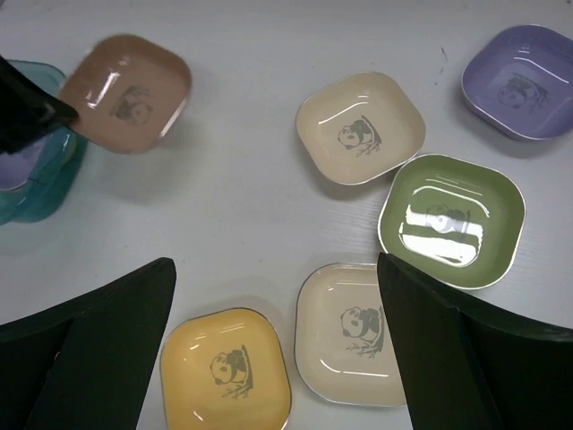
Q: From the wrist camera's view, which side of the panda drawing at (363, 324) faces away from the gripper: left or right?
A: right
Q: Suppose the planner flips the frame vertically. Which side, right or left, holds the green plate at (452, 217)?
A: right
